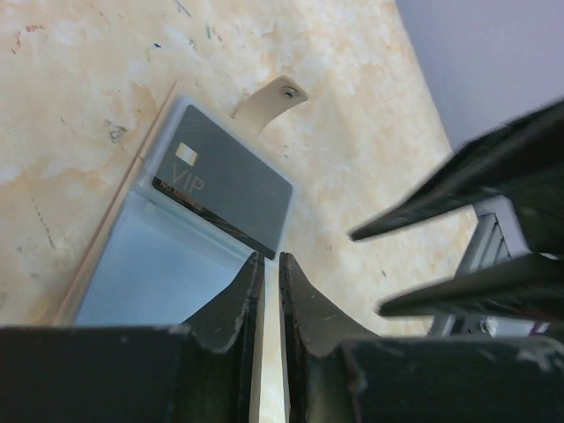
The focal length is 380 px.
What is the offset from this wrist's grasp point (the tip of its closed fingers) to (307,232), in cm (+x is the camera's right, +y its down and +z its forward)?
(2.2, -0.5, 12.2)

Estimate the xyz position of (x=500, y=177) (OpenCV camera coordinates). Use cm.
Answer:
(7.5, -1.2, 13.2)

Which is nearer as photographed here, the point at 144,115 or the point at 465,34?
the point at 144,115

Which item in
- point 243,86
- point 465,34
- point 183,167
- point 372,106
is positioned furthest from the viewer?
point 465,34

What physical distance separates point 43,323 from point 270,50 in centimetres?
23.2

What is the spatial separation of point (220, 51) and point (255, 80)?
3.1 cm

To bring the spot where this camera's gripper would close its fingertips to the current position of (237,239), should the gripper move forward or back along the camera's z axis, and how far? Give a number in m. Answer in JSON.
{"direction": "forward", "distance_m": 0.069}

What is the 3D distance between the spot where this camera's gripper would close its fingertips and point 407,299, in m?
0.059

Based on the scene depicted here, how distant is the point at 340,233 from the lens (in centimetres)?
30.1

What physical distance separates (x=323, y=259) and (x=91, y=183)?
16.7cm

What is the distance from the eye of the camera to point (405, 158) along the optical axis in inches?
16.51

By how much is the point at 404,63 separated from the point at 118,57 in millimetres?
384

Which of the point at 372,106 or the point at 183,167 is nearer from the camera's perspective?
the point at 183,167

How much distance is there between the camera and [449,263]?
44.6cm

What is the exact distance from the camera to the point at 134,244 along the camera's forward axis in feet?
0.573

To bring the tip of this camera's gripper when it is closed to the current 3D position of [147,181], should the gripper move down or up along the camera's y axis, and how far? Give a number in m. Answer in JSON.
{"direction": "up", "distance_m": 0.034}

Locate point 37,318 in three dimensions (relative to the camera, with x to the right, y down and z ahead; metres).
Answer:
(-0.095, 0.041, 0.144)

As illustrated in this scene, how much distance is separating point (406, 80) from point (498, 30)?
0.160 m

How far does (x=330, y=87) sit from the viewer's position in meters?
0.334

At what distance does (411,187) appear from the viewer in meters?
0.414

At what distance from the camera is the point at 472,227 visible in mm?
529

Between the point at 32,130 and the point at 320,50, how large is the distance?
0.251m

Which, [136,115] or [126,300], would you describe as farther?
[136,115]

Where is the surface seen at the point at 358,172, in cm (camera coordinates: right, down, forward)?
(6.7, -3.5, 34.0)

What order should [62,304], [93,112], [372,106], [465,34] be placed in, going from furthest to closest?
[465,34] > [372,106] > [93,112] > [62,304]

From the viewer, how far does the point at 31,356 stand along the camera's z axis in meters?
0.032

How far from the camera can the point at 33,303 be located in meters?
0.143
